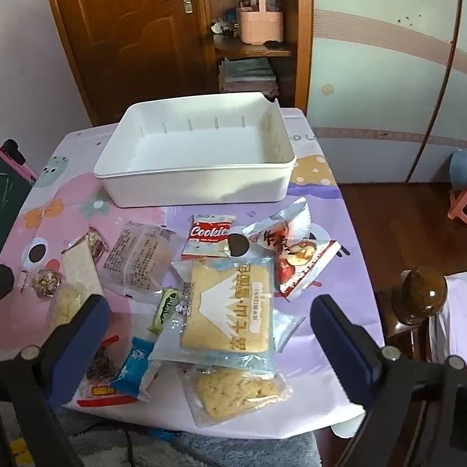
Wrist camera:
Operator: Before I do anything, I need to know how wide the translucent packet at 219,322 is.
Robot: About 11.0 centimetres
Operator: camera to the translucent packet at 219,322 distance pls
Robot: About 27.0 centimetres
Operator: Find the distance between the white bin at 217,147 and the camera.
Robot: About 53.4 centimetres
